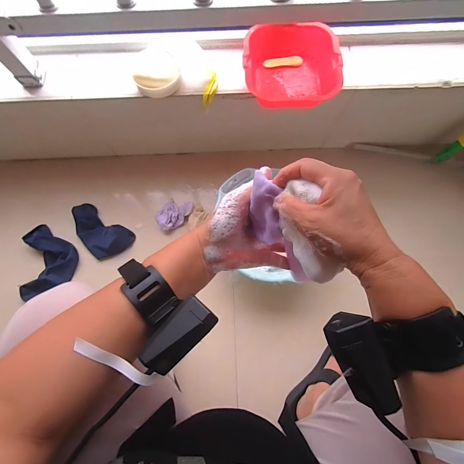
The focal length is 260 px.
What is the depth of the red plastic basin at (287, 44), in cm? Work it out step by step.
Endpoints: (242, 65), (343, 65)
Physical size ≈ 20.4 cm
Size in the image = 343 − 242 = 101 px
Depth = focal length × physical size ÷ size in the image = 260 × 20.4 ÷ 101 = 52.5 cm
